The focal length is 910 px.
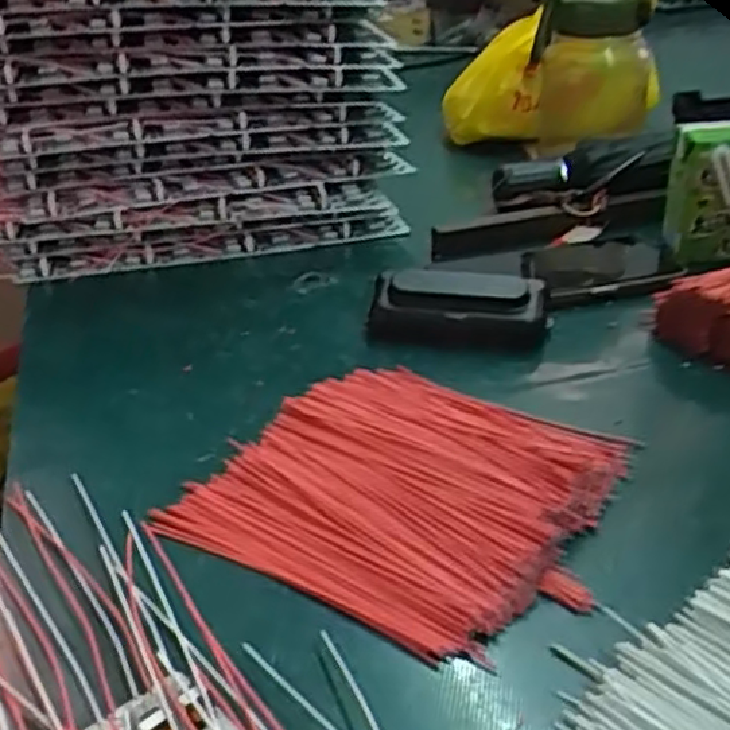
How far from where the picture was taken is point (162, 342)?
58.0cm

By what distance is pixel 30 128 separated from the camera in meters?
0.634

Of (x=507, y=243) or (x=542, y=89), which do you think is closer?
(x=507, y=243)

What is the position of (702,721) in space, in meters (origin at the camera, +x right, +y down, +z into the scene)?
(0.110, 0.116, 0.297)

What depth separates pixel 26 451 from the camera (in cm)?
45.5

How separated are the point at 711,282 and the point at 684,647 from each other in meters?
0.263

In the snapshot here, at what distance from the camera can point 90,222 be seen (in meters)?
0.653

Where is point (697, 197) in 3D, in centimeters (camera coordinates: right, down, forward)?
(21.7, -10.9, 59.7)

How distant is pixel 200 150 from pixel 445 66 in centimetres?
55.6

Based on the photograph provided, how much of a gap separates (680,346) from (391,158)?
0.278m

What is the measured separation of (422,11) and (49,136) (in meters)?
0.688

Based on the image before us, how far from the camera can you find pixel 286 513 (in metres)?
0.398

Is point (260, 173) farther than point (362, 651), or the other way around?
point (260, 173)

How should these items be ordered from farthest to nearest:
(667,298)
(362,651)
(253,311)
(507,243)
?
1. (507,243)
2. (253,311)
3. (667,298)
4. (362,651)

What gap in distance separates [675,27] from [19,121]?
34.24 inches

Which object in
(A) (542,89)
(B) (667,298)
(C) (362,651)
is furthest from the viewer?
(A) (542,89)

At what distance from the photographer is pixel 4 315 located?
1.387 metres

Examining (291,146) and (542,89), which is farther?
(542,89)

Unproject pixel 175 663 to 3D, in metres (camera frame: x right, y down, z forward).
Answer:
(-0.067, 0.106, 0.322)

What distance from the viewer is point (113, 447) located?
1.487 ft

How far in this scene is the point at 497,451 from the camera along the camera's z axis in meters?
0.408

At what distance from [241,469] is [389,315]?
16.1 centimetres

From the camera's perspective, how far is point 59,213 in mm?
649
